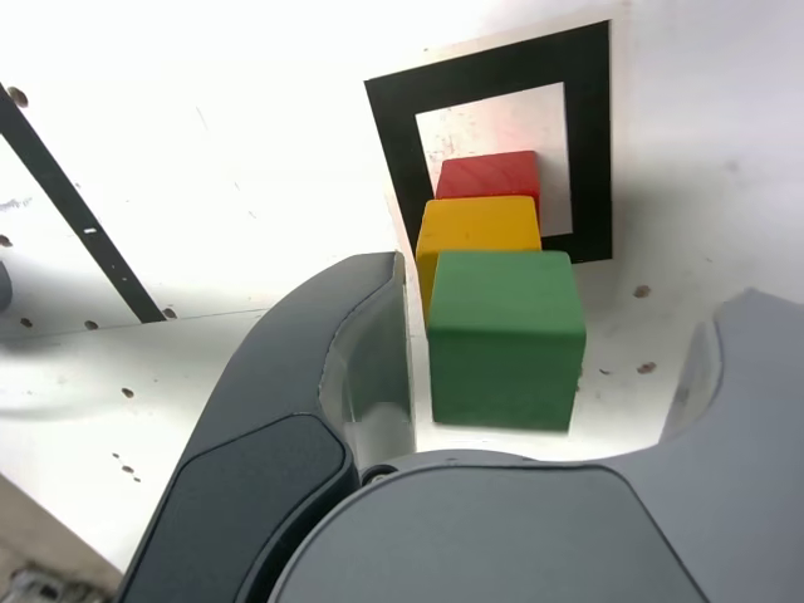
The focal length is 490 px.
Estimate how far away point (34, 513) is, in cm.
228.4
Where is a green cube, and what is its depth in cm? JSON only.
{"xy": [506, 332], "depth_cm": 11.0}
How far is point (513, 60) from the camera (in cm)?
19.3
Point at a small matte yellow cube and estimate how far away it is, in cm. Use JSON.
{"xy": [472, 222], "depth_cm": 17.1}
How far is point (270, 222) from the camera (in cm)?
25.6
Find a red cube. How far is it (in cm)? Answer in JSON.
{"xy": [498, 175], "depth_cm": 19.9}
